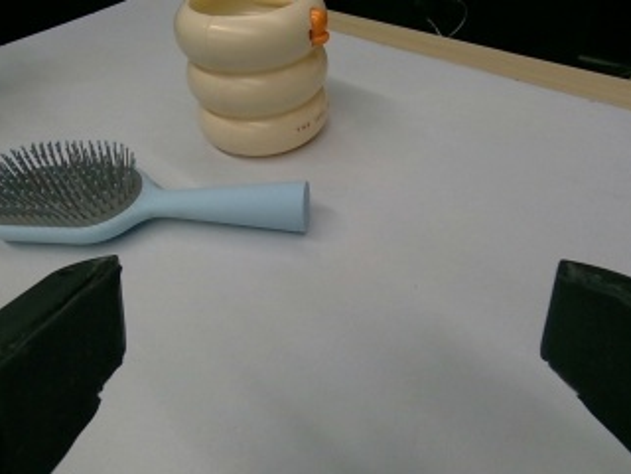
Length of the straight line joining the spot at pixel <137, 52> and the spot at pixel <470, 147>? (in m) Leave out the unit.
0.385
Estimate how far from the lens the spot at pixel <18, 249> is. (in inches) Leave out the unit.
10.6
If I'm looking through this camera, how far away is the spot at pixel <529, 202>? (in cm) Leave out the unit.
27.0
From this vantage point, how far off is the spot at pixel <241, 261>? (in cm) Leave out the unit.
25.1
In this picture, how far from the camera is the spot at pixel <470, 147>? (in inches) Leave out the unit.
12.4
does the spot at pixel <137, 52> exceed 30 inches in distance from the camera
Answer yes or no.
no
